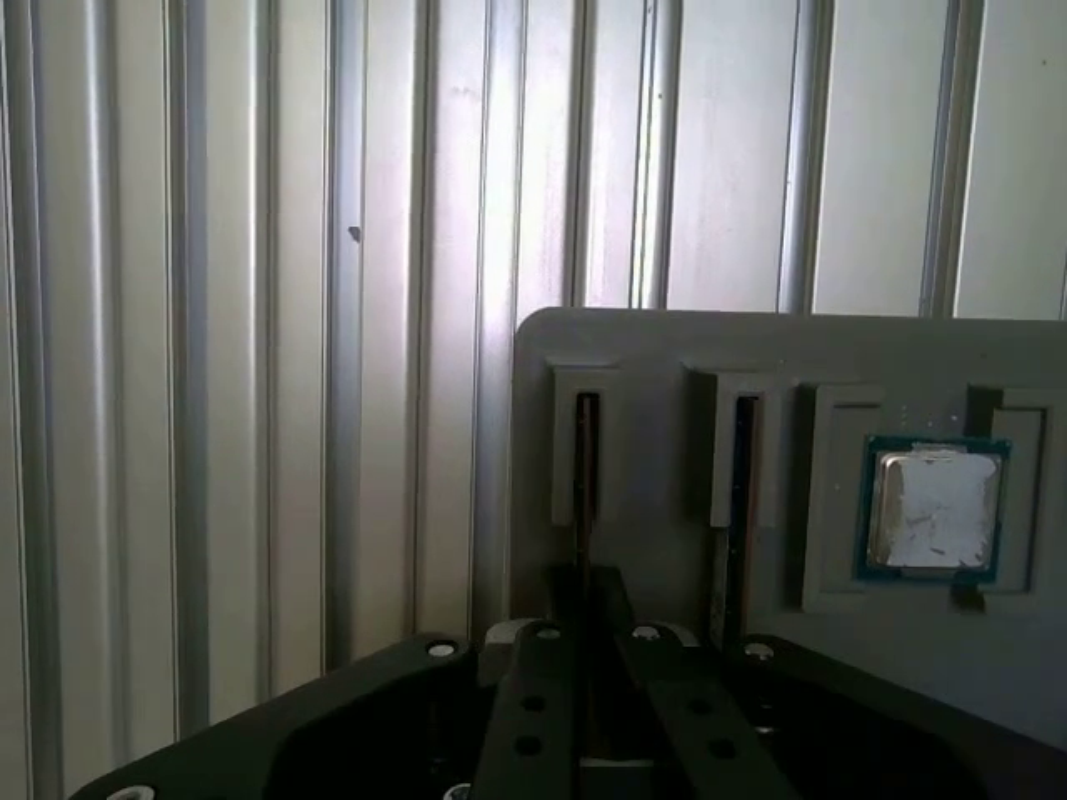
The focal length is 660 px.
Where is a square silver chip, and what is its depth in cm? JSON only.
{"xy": [936, 499], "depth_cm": 15.8}
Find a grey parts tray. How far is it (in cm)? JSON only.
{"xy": [831, 382], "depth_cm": 16.4}
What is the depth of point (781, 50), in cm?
16.7
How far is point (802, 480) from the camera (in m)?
0.164
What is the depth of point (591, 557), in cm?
16.5
